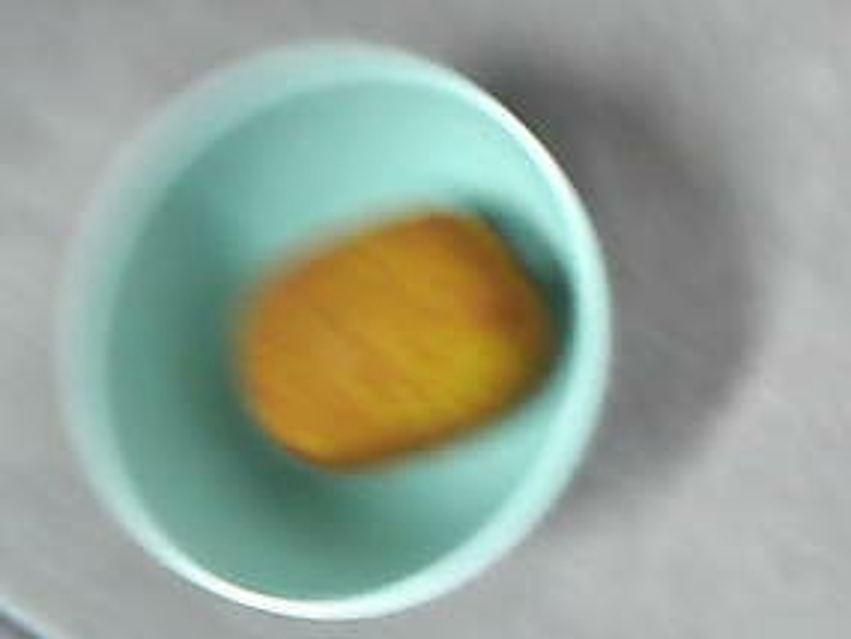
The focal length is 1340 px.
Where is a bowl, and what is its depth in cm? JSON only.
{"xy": [183, 443], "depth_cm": 31.0}
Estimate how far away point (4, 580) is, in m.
0.36
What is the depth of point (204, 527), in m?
0.30
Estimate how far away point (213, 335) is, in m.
0.32
